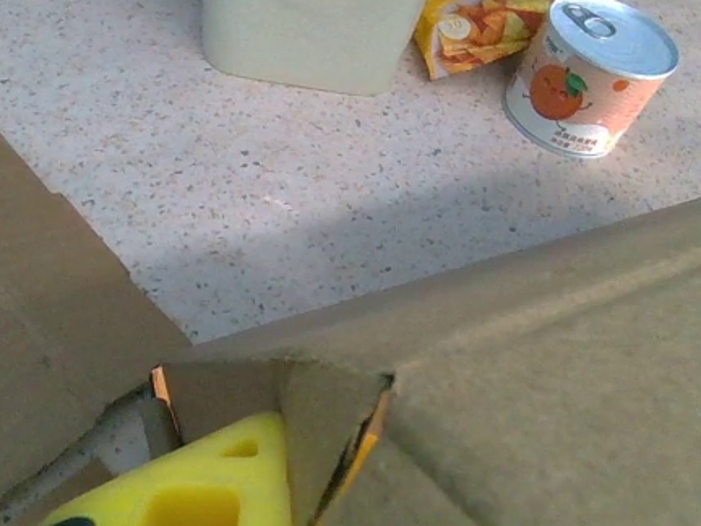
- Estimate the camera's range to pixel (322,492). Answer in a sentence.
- From the lens, pixel (322,492) is about 0.071 m away.
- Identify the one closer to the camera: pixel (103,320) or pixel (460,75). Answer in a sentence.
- Weighing pixel (103,320) against pixel (460,75) for camera distance, the nearer is pixel (103,320).
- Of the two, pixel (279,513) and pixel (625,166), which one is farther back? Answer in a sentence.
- When pixel (279,513) and pixel (625,166) are compared by camera distance, the farther is pixel (625,166).
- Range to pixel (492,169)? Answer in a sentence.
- Looking through the camera, pixel (492,169) is about 0.360 m away.
